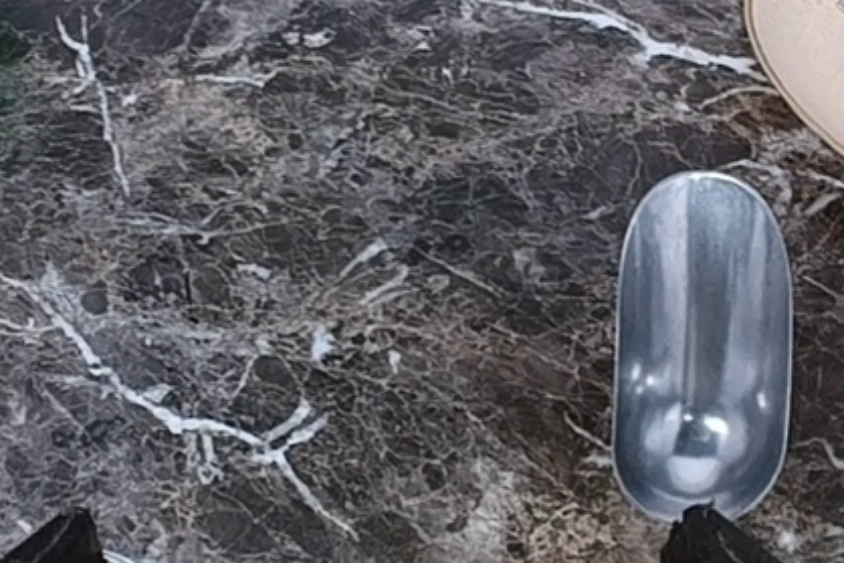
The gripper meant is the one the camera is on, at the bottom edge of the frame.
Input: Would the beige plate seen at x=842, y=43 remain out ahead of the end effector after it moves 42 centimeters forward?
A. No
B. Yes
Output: A
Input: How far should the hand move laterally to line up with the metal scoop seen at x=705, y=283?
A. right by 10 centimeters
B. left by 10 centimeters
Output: A
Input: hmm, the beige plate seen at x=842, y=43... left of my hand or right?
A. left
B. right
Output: B
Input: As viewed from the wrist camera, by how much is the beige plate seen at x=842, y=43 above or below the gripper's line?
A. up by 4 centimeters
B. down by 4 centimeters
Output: A
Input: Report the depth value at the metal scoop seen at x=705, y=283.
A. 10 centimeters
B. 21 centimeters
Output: B
